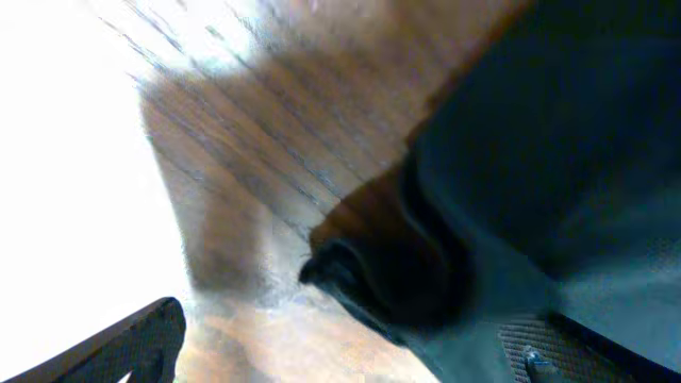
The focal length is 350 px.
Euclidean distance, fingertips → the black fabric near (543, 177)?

6.7 cm.

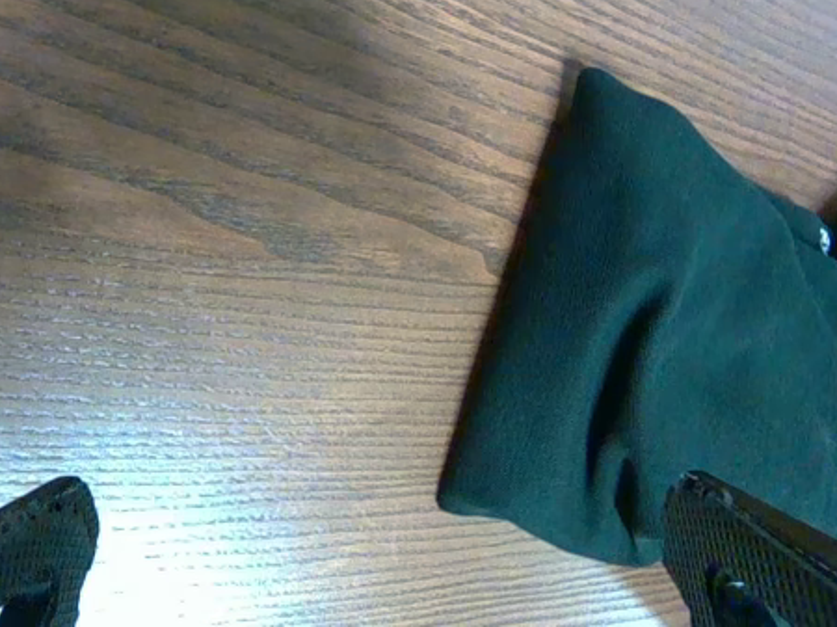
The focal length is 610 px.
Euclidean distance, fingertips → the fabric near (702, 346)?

19.9 cm.

